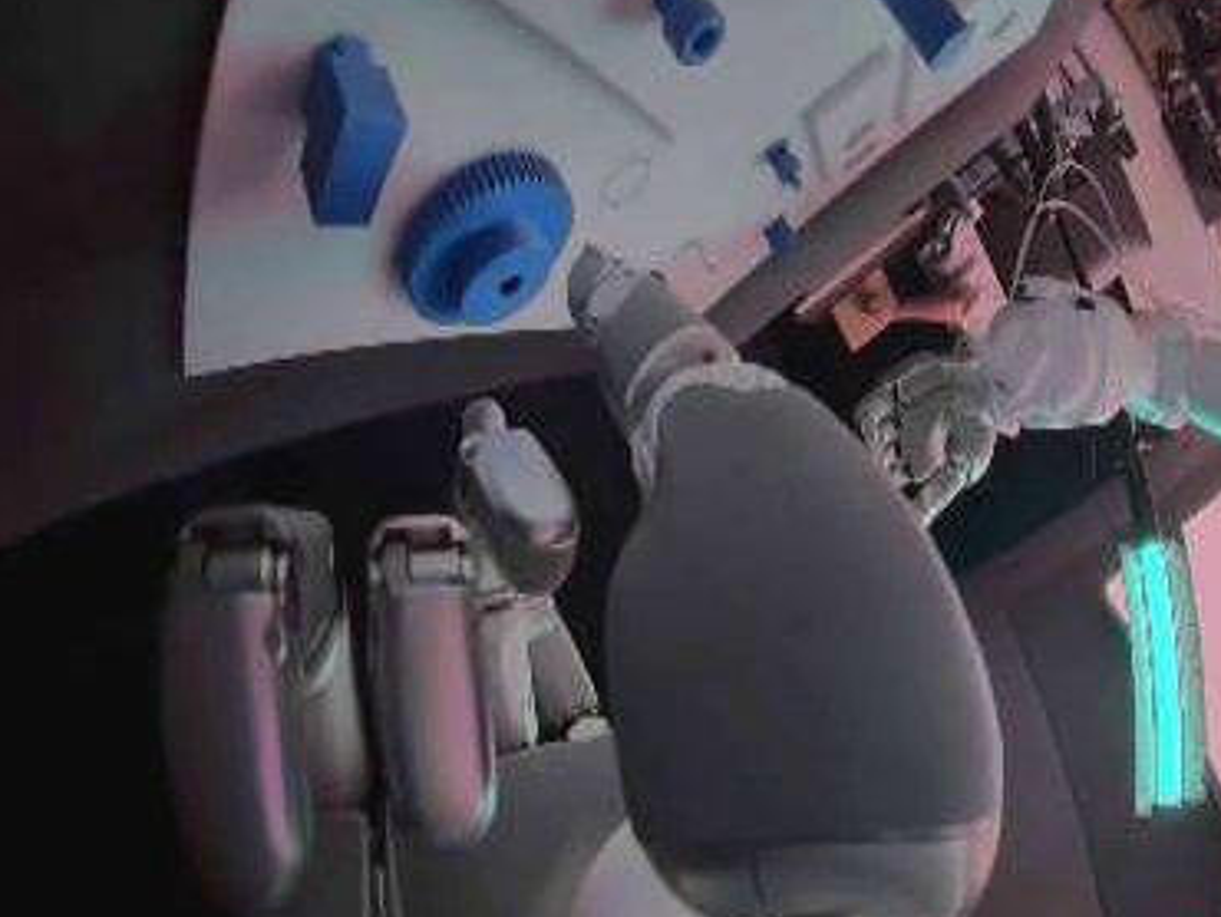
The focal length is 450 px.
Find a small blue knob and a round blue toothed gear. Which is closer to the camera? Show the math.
Small blue knob: pixel (691, 24), depth ≈ 7.8 cm
Round blue toothed gear: pixel (490, 239), depth ≈ 12.0 cm
Comparison: 7.8 < 12.0
Answer: small blue knob
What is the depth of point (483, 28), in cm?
7.7
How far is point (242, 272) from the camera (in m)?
0.090
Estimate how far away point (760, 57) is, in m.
0.129
